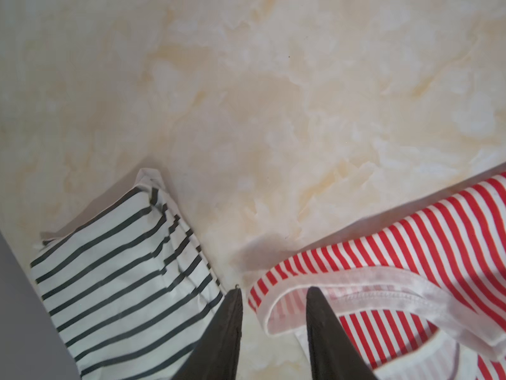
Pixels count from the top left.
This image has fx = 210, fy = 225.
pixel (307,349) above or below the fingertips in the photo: Below
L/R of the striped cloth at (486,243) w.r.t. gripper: Right
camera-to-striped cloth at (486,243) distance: 0.158 m
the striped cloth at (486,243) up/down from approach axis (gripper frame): Down by 0.020 m
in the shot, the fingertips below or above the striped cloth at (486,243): Below
